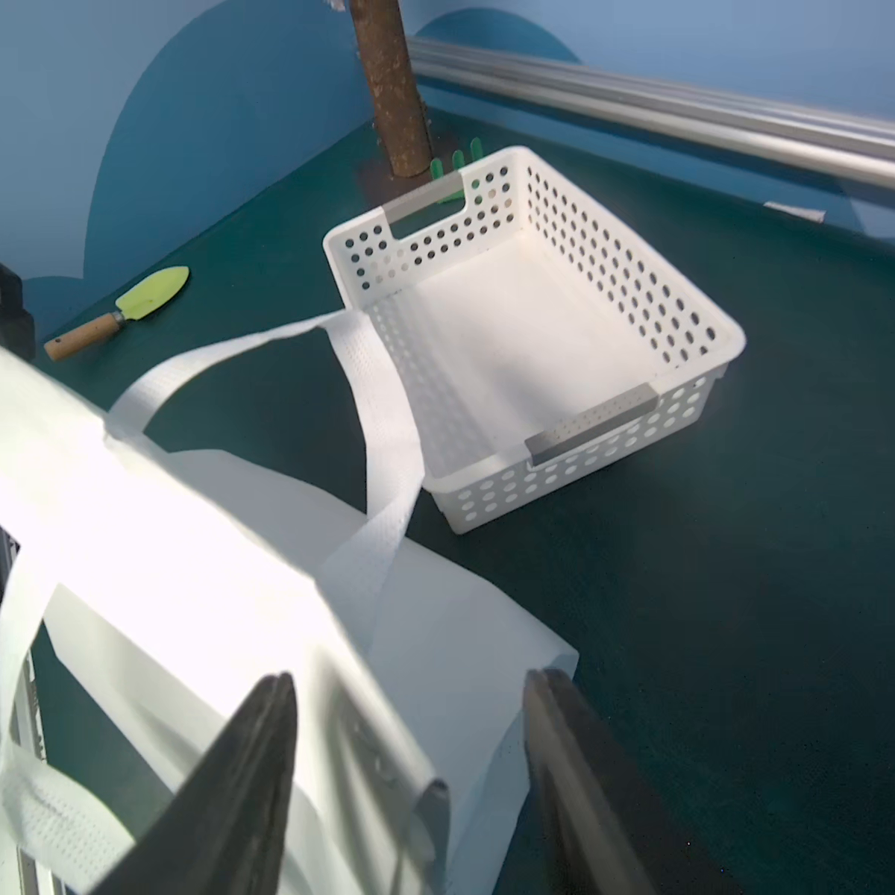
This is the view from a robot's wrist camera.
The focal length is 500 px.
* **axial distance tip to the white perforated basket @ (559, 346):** 36 centimeters.
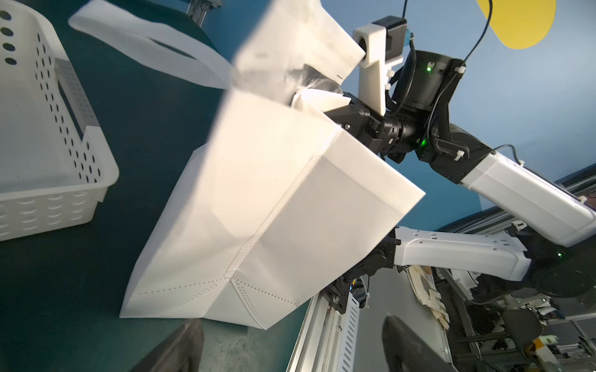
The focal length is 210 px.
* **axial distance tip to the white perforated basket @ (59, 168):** 15 centimeters.
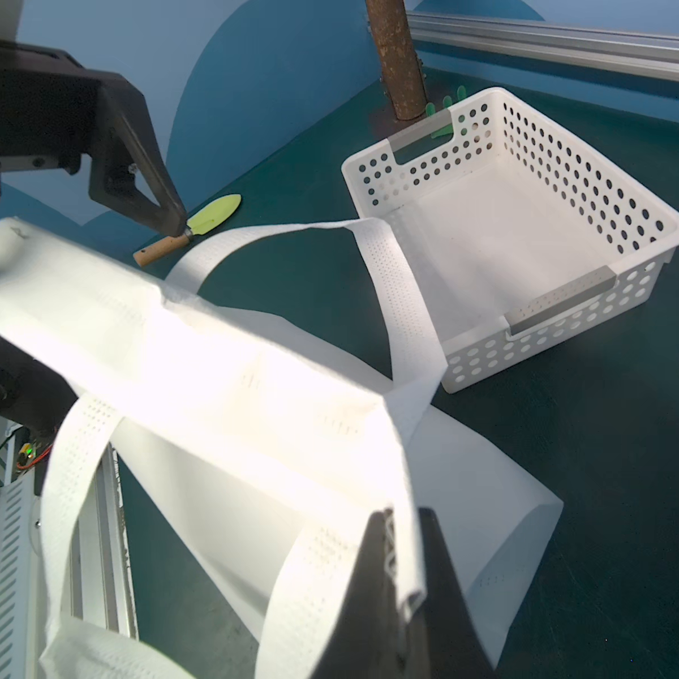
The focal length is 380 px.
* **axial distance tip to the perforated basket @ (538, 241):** 34 centimeters.
